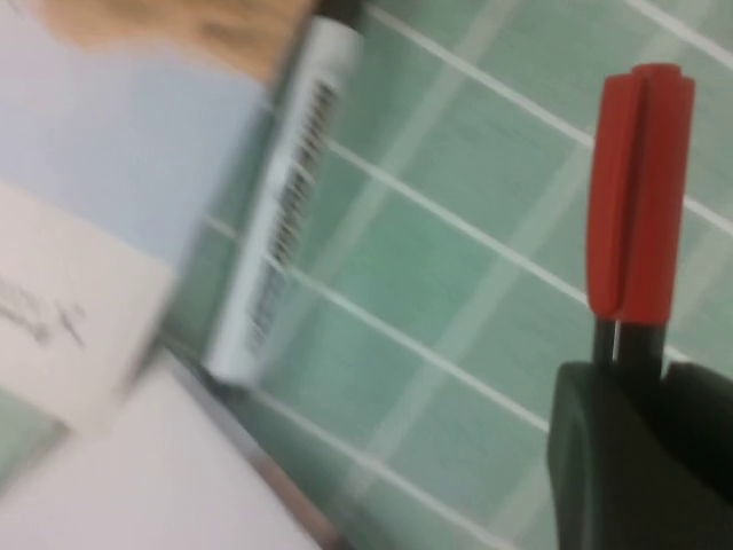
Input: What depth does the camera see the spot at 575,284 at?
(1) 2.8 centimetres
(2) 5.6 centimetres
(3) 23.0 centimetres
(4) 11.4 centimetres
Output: (3)
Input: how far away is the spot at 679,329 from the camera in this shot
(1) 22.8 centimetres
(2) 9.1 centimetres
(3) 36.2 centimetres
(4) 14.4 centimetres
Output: (1)
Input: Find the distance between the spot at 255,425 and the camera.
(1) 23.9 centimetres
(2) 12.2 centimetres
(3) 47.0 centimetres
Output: (1)
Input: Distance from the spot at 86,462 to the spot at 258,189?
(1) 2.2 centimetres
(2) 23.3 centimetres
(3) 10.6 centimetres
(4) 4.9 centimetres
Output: (3)
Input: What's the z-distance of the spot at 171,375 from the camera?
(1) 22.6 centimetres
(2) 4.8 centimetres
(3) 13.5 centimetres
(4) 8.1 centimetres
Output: (1)
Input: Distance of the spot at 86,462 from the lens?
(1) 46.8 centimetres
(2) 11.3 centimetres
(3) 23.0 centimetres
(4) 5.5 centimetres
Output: (3)
